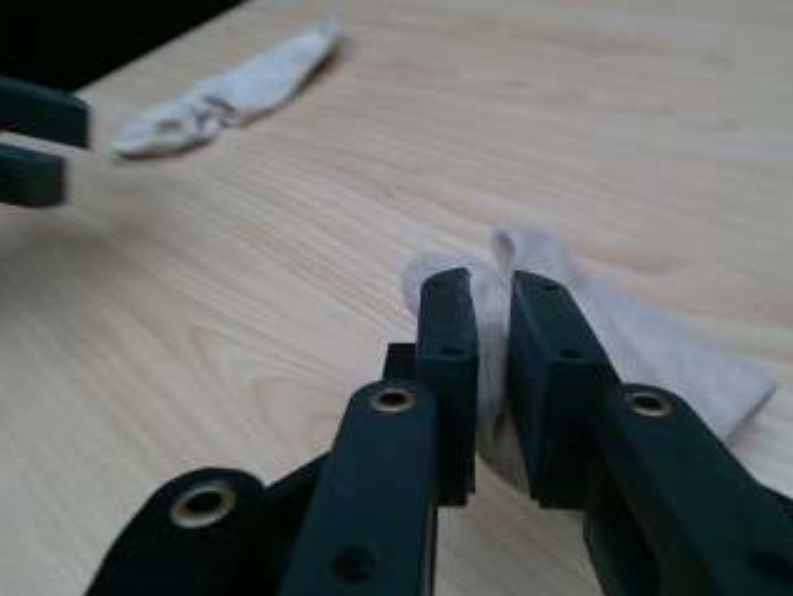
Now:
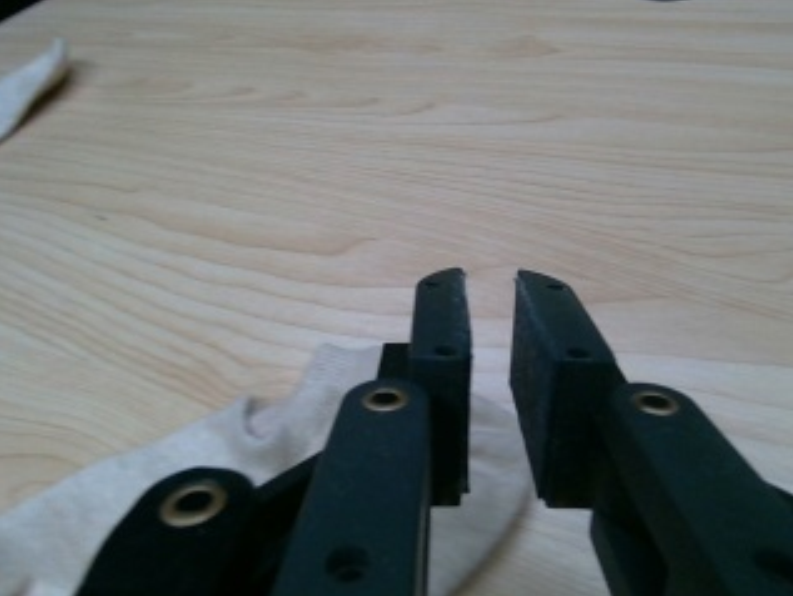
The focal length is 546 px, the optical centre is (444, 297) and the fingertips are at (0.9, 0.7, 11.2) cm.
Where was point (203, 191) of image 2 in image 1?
[493, 183]
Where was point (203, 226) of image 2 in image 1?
[499, 219]
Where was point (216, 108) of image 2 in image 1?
[490, 99]
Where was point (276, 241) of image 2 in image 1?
[584, 247]
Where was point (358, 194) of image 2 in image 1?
[669, 210]
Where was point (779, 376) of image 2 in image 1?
out of view
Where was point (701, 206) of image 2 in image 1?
out of view
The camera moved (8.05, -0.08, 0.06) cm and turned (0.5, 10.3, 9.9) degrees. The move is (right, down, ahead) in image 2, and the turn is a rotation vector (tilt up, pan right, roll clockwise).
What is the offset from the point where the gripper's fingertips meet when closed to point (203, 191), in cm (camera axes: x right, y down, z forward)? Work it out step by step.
In image 1: (493, 183)
Lens distortion: small
With the camera's turn undone = (493, 183) rotated by (-0.5, -10.3, -9.9) degrees = (375, 189)
Shift in x = 375 - 203 = 172 px
Pixels from centre = 375 - 444 = -69 px
Depth = (focal length * move right - pixels from centre * move ahead) / shift = (546 * 8.05 - (-69) * 0.06) / 172 = (4395.3 - (-4.14)) / 172 = 4399.44 / 172 = 25.6 cm
Right of the camera = (x - centre x) * depth / focal length = (203 - 444) * 25.6 / 546 = -11.3 cm
Down from the camera = (y - centre y) * depth / focal length = (191 - 297) * 25.6 / 546 = -5.0 cm
From the fingertips = (right, down, depth) - fingertips = (-11.3, -5.0, 25.6) - (0.9, 0.7, 11.2) = (-12.2, -5.7, 14.4) cm
Between the fingers? no
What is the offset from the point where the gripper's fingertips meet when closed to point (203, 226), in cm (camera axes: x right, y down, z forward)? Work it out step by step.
In image 1: (499, 219)
Lens distortion: small
With the camera's turn undone = (499, 219) rotated by (-0.5, -10.3, -9.9) degrees = (387, 224)
Shift in x = 387 - 203 = 184 px
Pixels from centre = 387 - 444 = -57 px
Depth = (focal length * move right - pixels from centre * move ahead) / shift = (546 * 8.05 - (-57) * 0.06) / 184 = (4395.3 - (-3.42)) / 184 = 4398.72 / 184 = 23.9 cm
Right of the camera = (x - centre x) * depth / focal length = (203 - 444) * 23.9 / 546 = -10.5 cm
Down from the camera = (y - centre y) * depth / focal length = (226 - 297) * 23.9 / 546 = -3.1 cm
From the fingertips = (right, down, depth) - fingertips = (-10.5, -3.1, 23.9) - (0.9, 0.7, 11.2) = (-11.4, -3.8, 12.7) cm
Between the fingers? no
